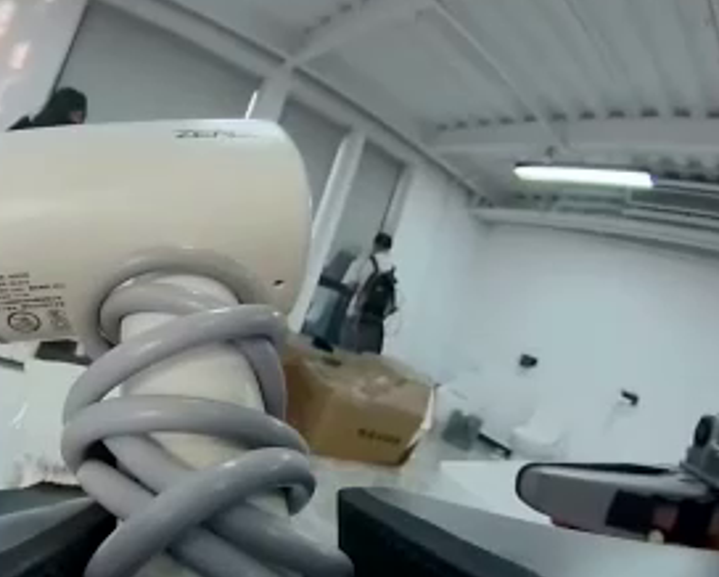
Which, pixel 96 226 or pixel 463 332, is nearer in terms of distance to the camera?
pixel 96 226

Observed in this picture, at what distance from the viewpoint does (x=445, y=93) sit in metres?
3.610

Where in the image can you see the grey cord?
(191,422)

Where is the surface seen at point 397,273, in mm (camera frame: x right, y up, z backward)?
(430, 162, -4643)

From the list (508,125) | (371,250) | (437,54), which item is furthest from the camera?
(371,250)

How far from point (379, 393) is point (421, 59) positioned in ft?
8.588

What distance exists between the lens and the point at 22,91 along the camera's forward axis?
79.98 inches

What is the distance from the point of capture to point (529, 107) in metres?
3.063

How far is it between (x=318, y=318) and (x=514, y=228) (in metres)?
2.771

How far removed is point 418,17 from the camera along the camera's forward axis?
2.618 metres

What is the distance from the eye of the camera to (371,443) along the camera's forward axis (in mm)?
2730

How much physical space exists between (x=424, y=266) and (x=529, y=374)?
5.613 ft

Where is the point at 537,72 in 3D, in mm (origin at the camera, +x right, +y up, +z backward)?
(1387, 1555, -2855)

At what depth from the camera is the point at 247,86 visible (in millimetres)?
3356

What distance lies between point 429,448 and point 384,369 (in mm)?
1125

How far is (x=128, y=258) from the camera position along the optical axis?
0.093 meters

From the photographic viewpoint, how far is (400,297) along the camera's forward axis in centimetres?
472.0

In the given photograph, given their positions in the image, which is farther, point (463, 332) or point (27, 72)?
point (463, 332)
